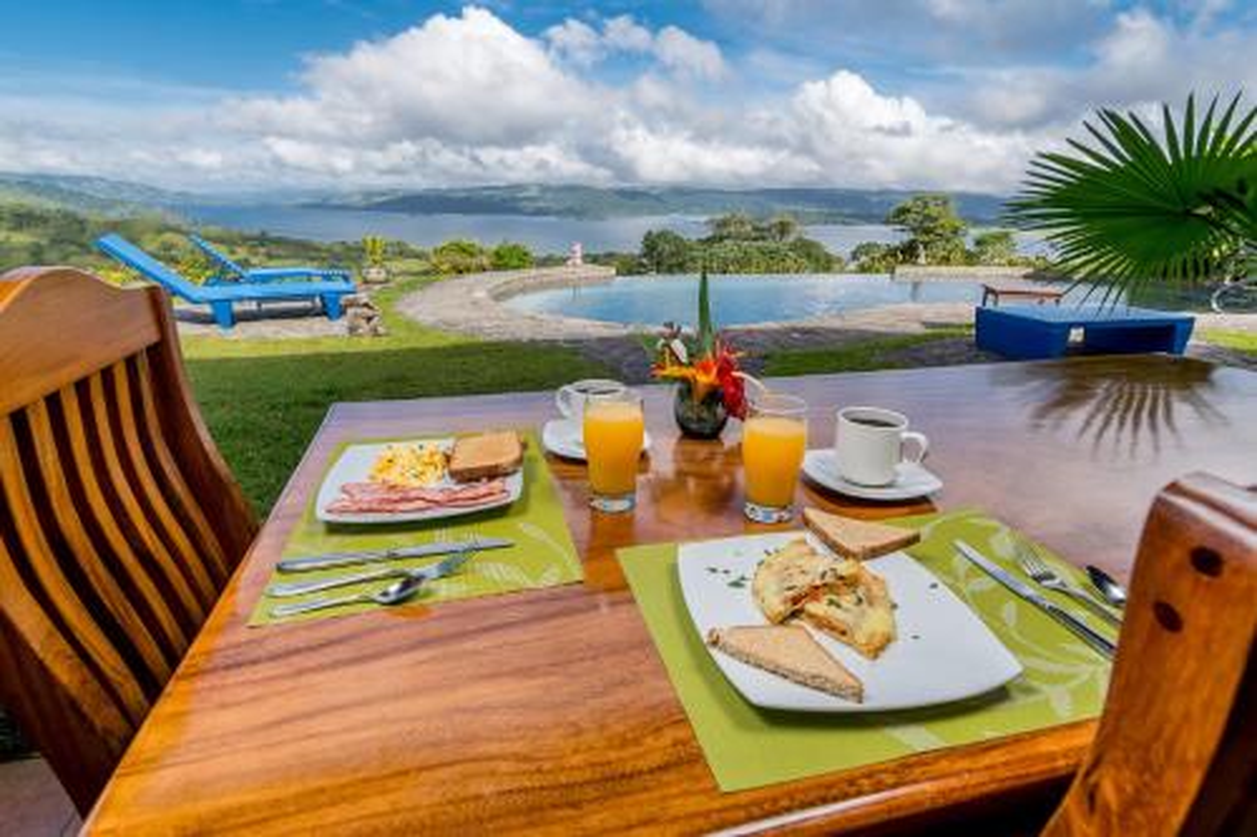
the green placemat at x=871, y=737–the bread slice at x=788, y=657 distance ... 8.1 cm
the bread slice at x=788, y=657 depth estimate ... 60.4 cm
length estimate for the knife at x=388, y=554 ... 22.9 cm
